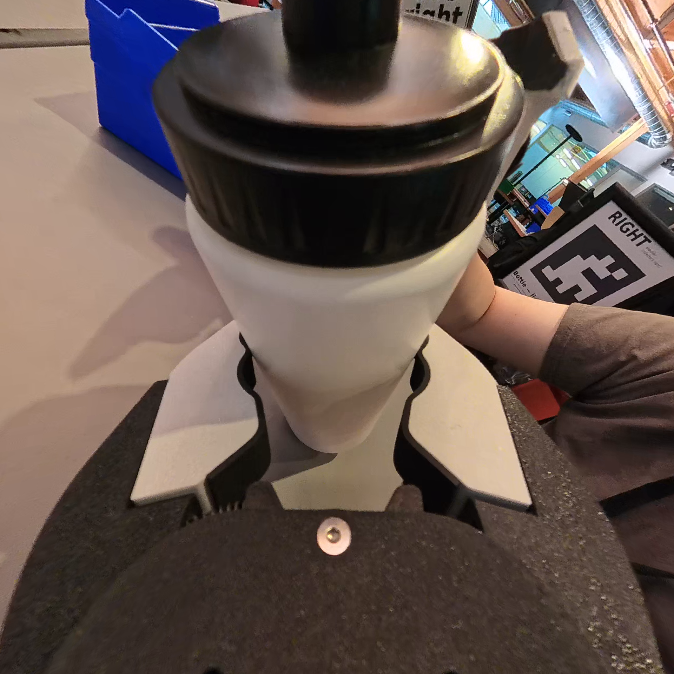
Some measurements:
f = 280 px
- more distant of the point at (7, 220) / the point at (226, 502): The point at (7, 220).
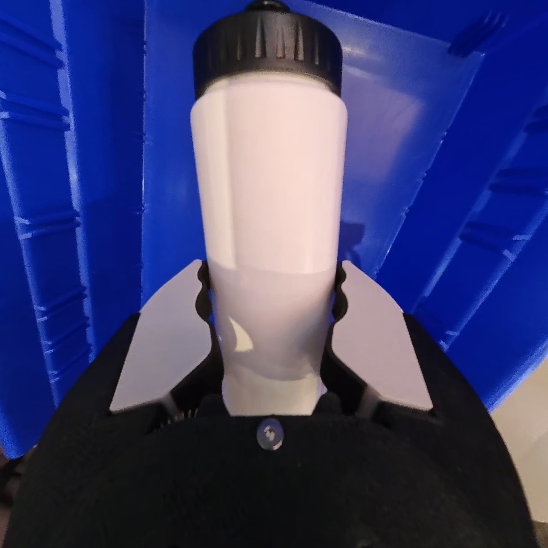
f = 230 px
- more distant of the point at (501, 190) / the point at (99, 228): The point at (99, 228).
